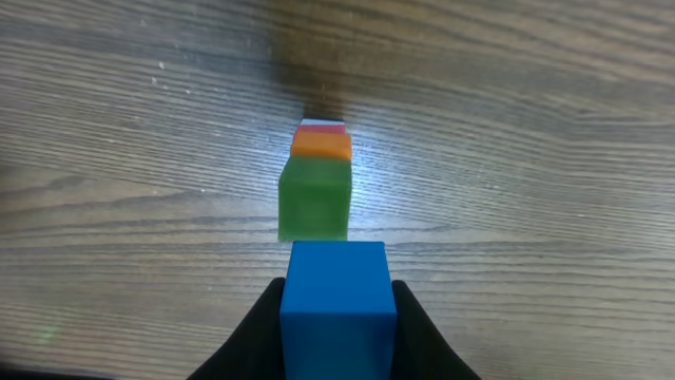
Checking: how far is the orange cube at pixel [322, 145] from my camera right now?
Approx. 0.15 m.
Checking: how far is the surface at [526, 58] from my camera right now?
Approx. 0.20 m.
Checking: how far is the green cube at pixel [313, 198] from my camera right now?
Approx. 0.13 m.
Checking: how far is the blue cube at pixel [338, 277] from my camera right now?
Approx. 0.09 m.
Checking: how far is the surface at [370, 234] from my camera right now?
Approx. 0.25 m.
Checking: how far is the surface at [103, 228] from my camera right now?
Approx. 0.25 m.
